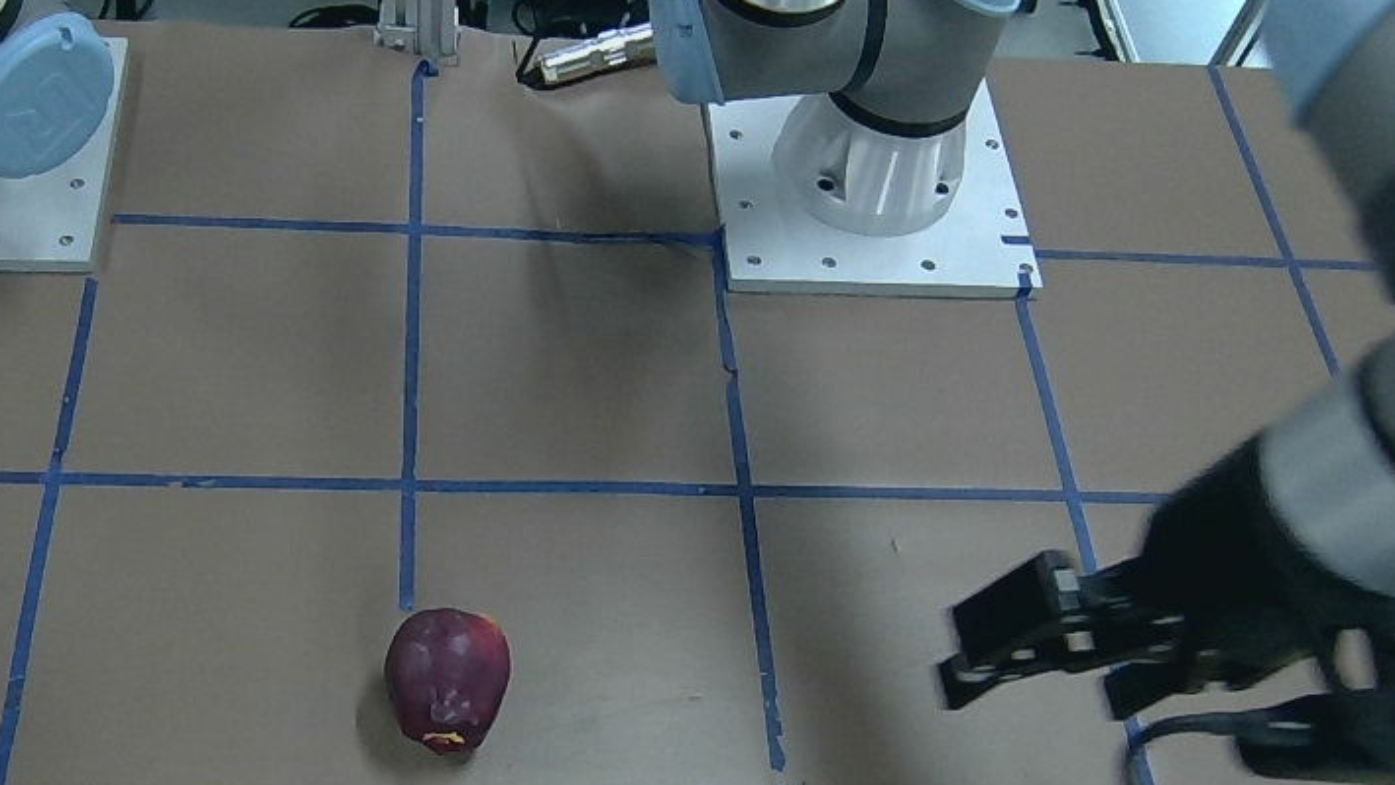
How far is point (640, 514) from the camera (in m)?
0.97
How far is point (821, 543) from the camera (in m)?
0.96
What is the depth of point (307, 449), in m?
0.98
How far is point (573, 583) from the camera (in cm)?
94.1
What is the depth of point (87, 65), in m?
0.88
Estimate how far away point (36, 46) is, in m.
0.84
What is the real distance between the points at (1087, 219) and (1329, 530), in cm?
77.4
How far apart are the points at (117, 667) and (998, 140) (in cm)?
83.8
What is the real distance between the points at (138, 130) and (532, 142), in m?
0.33
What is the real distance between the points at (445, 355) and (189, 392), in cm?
19.0
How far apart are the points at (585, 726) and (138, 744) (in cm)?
28.3
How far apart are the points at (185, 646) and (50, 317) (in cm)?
30.6
